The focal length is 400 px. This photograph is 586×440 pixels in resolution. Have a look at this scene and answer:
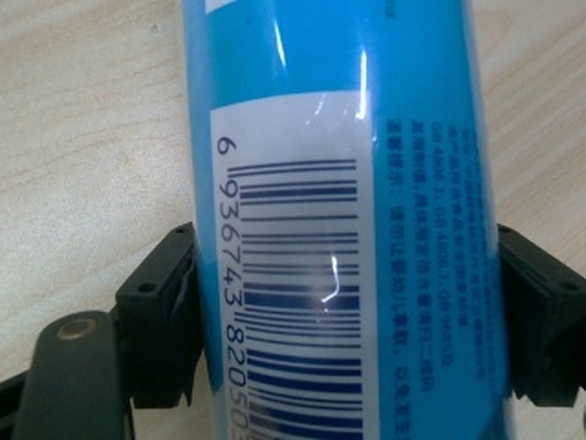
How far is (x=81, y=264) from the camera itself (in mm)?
100

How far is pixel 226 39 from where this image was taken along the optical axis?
0.06 metres

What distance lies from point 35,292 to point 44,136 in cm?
3.8

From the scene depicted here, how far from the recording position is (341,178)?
0.06 meters

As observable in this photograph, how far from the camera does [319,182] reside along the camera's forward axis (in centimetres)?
5.9

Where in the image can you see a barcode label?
(306, 239)

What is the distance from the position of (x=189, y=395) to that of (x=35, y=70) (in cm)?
8.6

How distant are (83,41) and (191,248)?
0.07 m

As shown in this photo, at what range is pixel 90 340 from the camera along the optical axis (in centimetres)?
6.2

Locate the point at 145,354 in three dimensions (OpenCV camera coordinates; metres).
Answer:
(-0.025, 0.023, 0.068)

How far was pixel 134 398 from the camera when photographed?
0.231 feet

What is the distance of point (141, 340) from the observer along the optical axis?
0.220 feet

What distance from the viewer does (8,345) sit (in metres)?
0.10

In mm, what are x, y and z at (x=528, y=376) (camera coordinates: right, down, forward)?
(43, 29, 71)

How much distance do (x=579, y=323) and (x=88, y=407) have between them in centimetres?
7.6

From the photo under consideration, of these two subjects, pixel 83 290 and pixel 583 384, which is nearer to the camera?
pixel 583 384

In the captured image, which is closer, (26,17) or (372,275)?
(372,275)
